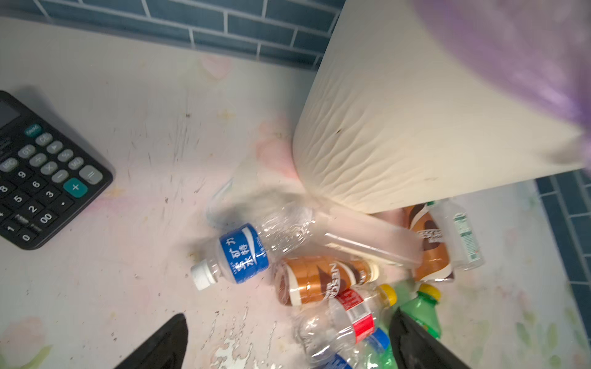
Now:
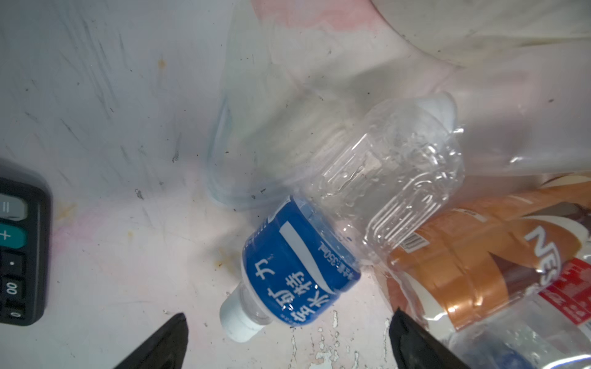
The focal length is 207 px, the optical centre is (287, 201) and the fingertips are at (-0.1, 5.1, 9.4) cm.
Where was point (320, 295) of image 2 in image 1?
[250, 259]
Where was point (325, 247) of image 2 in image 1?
[259, 239]
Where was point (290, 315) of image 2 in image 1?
[235, 263]
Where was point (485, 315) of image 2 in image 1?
[312, 297]
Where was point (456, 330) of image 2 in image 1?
[301, 299]
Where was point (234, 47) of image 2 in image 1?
[243, 163]
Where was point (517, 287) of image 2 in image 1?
[324, 288]
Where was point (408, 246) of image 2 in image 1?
[290, 259]
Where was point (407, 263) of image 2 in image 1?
[288, 264]
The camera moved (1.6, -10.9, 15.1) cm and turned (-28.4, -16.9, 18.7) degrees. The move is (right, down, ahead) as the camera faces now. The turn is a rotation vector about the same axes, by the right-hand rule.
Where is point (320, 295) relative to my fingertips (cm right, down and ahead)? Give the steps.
Match in image 1: (250, 259)
Lens distortion: small
With the camera's turn undone = (250, 259) rotated by (28.4, 16.9, -18.7) degrees = (315, 154)
Disparity in y = 154 - 295 = -141 px
Pixels from centre = 154 - 201 = -47 px
Depth = (focal length × move down - pixels from centre × move ahead) / disparity = (207 × (-10.9) - (-47) × 15.1) / (-141) = (-2256.3 - (-709.7)) / (-141) = -1546.6 / (-141) = 11.0 cm
Right of the camera ≈ 1.7 cm
Down from the camera ≈ 4.7 cm
Offset = (right, down, depth) - fingertips = (1.7, 4.7, 11.0) - (-0.1, 5.1, 9.4) = (1.8, -0.4, 1.6) cm
Between the fingers? no
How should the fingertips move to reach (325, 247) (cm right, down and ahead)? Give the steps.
Match in image 1: (259, 239)
Lens distortion: small
With the camera's turn undone = (259, 239) rotated by (28.4, 16.9, -18.7) degrees = (317, 132)
Disparity in y = 132 - 247 = -115 px
Pixels from centre = 132 - 201 = -69 px
Depth = (focal length × move down - pixels from centre × move ahead) / disparity = (207 × (-10.9) - (-69) × 15.1) / (-115) = (-2256.3 - (-1041.9)) / (-115) = -1214.4 / (-115) = 10.6 cm
Right of the camera ≈ 1.9 cm
Down from the camera ≈ 2.2 cm
Offset = (right, down, depth) - fingertips = (1.9, 2.2, 10.6) - (-0.1, 5.1, 9.4) = (2.0, -2.9, 1.2) cm
Between the fingers? no
